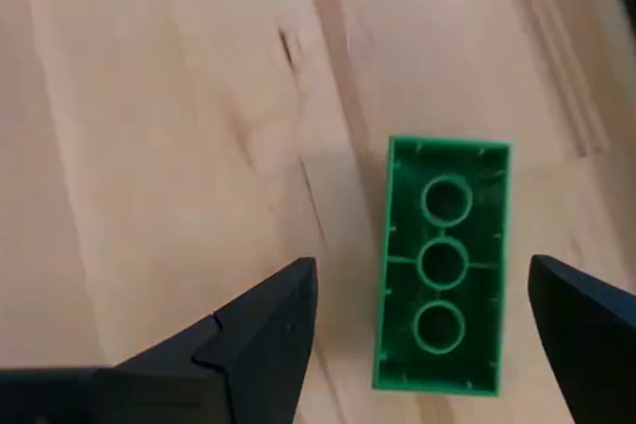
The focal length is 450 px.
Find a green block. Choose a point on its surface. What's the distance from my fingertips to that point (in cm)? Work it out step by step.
Where the fingertips would meet: at (429, 274), depth ≈ 10.9 cm
Green block: at (442, 281), depth ≈ 11.8 cm
Forward = object depth − fingertip depth = 11.8 − 10.9 = 0.9 cm
Right of the fingertips ≈ 0.4 cm
Down from the fingertips ≈ 0.3 cm
Distance = √(forward² + right² + down²) = √(0.9² + 0.4² + 0.3²) = 1.0 cm
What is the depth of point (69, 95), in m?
0.141
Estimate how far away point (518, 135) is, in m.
0.143
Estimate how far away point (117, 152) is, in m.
0.140
